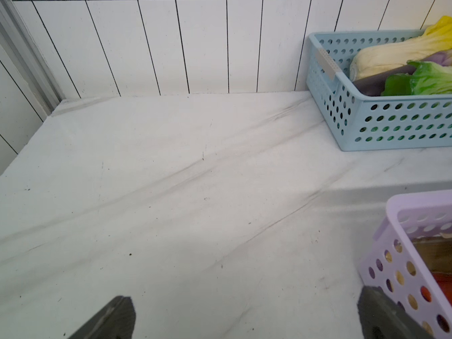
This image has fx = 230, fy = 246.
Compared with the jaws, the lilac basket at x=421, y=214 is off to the right.
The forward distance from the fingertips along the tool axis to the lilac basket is 68 millimetres.
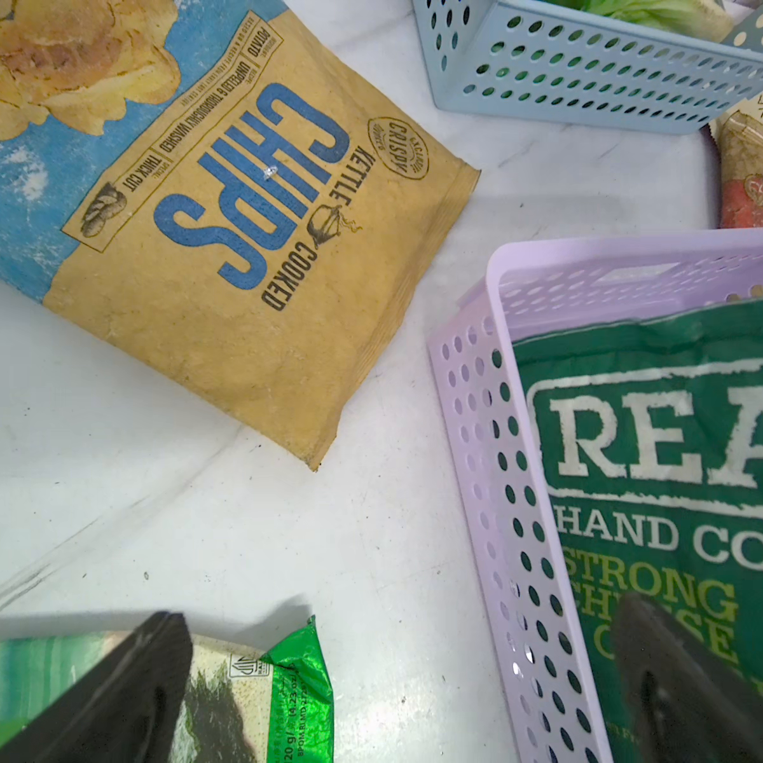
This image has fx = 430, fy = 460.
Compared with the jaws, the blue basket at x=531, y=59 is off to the right.
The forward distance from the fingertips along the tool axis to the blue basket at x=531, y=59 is 252 millimetres.
